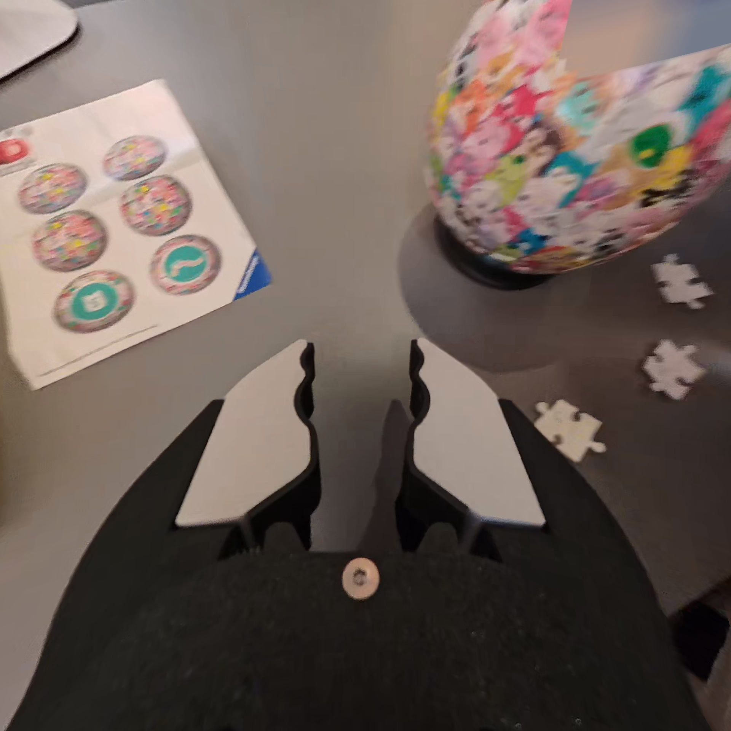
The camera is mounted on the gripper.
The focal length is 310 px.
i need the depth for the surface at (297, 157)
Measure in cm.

22.9 centimeters.

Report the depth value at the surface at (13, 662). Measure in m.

0.142 meters.

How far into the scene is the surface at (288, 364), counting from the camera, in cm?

10.8 centimeters.

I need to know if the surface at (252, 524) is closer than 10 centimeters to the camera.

Yes.

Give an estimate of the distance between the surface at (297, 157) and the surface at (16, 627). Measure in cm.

31.4 centimeters.

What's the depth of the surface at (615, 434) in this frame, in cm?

17.6 centimeters.

